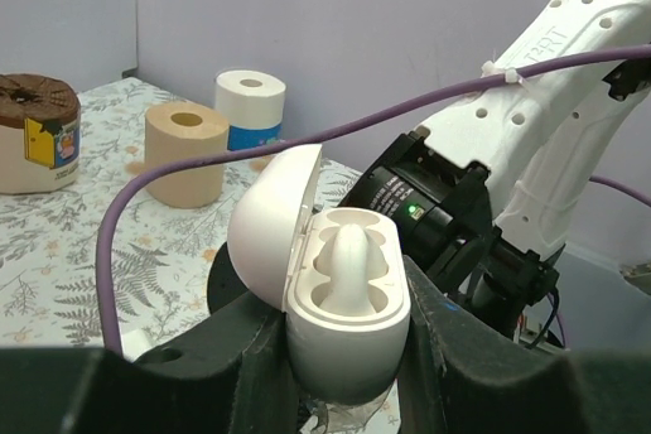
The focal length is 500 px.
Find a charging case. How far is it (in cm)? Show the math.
Location: (328, 268)
Edges: (269, 165), (390, 382)
Span in the image = sqrt((390 - 269)^2 + (382 - 165)^2) = 248 px
True span: about 5.1 cm
Distance = focal length * true span / span in the image = 500 * 5.1 / 248 = 10.3 cm
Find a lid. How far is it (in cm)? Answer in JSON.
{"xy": [271, 212], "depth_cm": 9.6}
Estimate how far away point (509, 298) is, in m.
0.568
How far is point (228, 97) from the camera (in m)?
0.773
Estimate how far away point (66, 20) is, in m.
0.809
